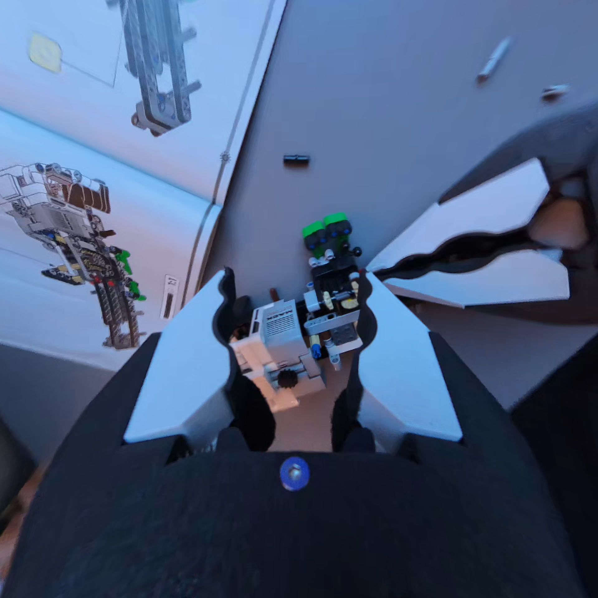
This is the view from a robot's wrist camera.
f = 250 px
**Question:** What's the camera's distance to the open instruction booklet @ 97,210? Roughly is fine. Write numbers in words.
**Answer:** one hundred forty-nine millimetres

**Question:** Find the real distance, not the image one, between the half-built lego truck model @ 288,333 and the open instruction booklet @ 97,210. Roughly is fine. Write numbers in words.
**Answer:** one hundred thirty-six millimetres

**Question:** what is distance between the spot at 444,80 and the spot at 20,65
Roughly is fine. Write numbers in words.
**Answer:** two hundred twenty-five millimetres

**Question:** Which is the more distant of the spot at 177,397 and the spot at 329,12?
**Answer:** the spot at 329,12

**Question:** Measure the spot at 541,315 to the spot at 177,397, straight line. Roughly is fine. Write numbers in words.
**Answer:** one hundred sixty millimetres

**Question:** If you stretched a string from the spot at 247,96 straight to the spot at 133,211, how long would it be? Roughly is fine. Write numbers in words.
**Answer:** ninety-four millimetres

